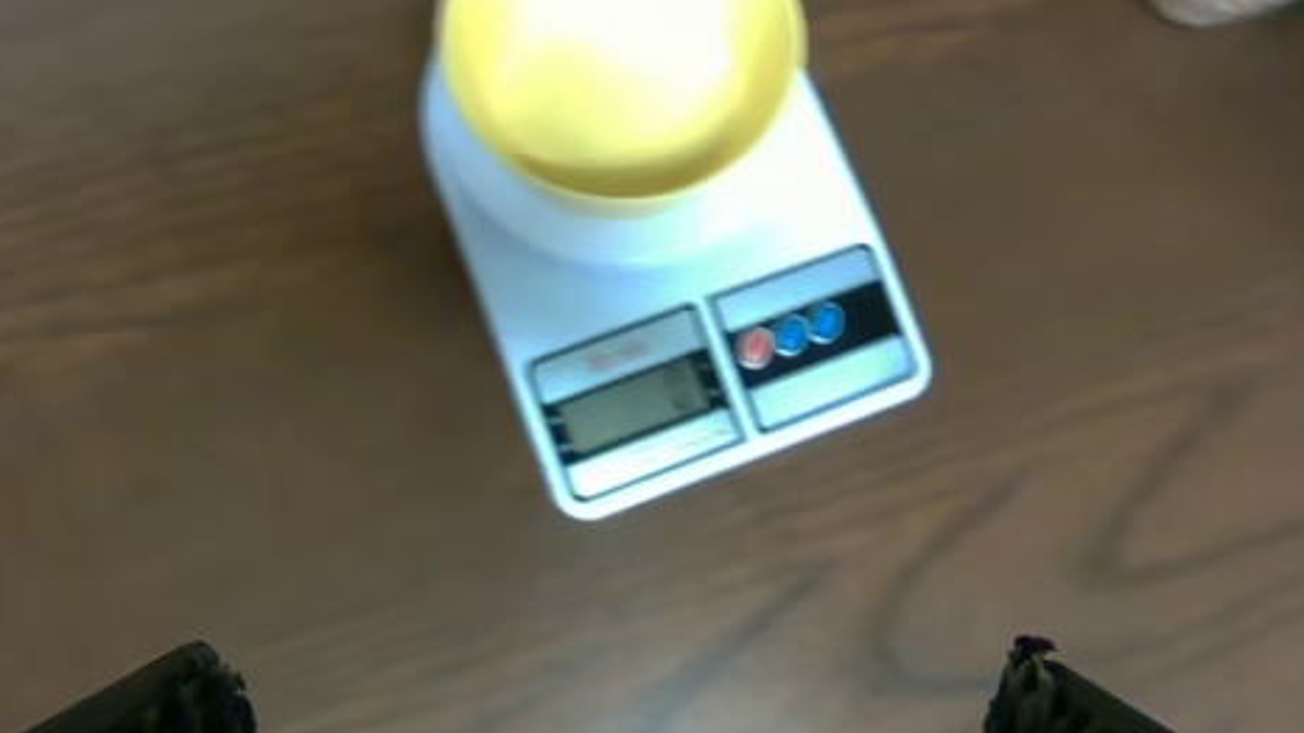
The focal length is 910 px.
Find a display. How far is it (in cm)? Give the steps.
Pixel: (647, 401)
Edge pixels: (567, 431), (700, 381)
Size in pixels = √((700 − 567)² + (431 − 381)²) = 142 px
Physical size ≈ 5.3 cm
Depth = focal length × physical size ÷ size in pixels = 910 × 5.3 ÷ 142 = 34.0 cm
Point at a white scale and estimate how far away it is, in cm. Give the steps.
Pixel: (703, 323)
Edge pixels: (482, 305), (849, 168)
Size in pixels = √((849 − 482)² + (305 − 168)²) = 392 px
Physical size ≈ 15.2 cm
Depth = focal length × physical size ÷ size in pixels = 910 × 15.2 ÷ 392 = 35.3 cm
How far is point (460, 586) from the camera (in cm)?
33.7
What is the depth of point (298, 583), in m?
0.334
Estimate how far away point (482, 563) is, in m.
0.339
